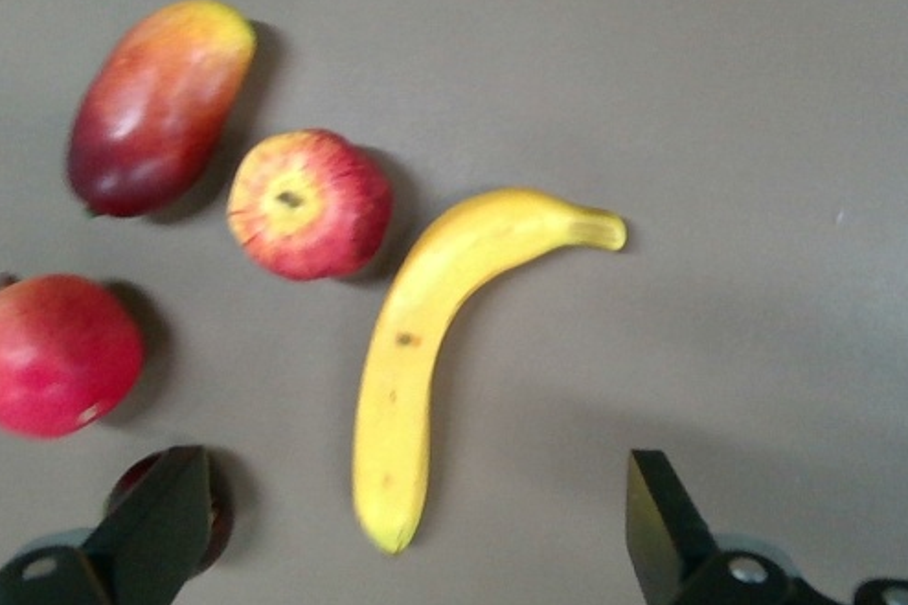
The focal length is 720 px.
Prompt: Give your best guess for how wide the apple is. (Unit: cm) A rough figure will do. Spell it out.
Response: seven centimetres

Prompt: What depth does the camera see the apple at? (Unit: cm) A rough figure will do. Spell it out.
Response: thirty-one centimetres

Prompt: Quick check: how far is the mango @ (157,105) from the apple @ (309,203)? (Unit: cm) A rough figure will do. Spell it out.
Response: nine centimetres

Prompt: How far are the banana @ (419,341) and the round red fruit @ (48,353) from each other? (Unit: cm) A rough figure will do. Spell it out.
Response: seventeen centimetres

